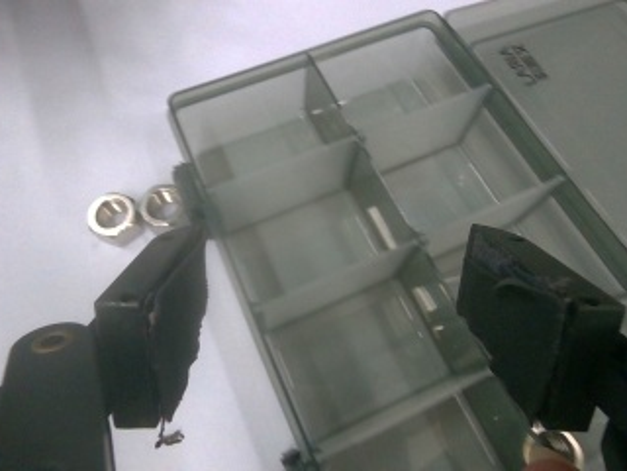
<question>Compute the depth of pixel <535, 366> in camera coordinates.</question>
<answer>7.4 centimeters</answer>
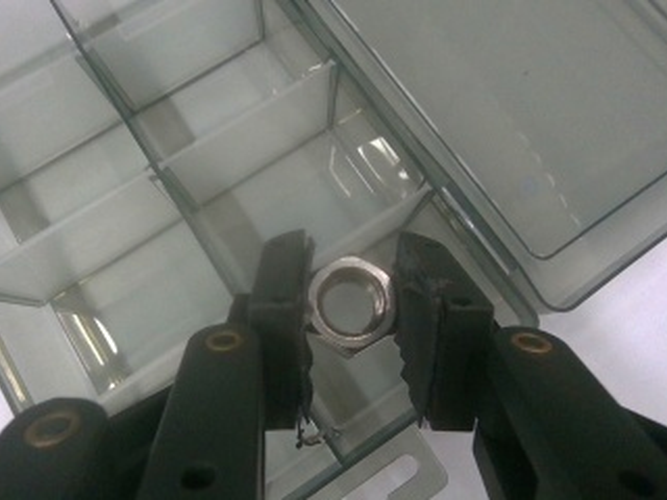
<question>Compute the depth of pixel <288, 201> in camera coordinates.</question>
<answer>16.8 centimeters</answer>
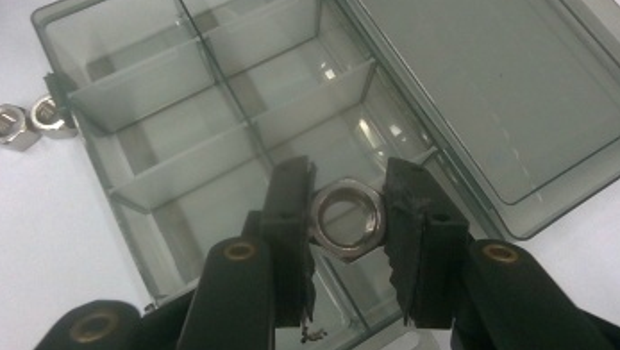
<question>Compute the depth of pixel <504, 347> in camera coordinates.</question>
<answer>5.4 centimeters</answer>
